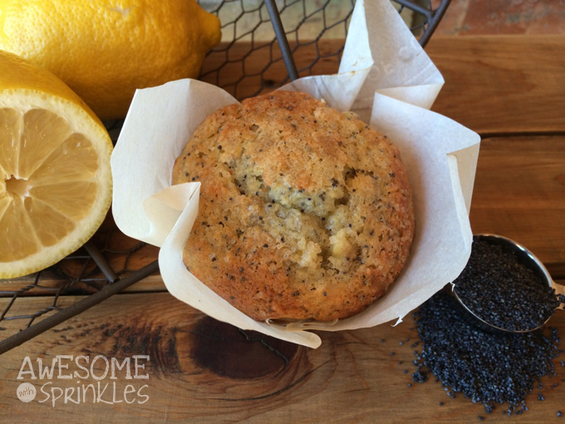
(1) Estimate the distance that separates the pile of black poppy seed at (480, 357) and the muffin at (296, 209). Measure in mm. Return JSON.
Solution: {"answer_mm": 80}
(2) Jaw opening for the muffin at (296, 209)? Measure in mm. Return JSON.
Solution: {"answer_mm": 69}
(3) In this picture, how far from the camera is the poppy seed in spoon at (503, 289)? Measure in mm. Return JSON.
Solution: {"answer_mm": 245}
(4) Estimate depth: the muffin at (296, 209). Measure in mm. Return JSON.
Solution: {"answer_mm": 225}
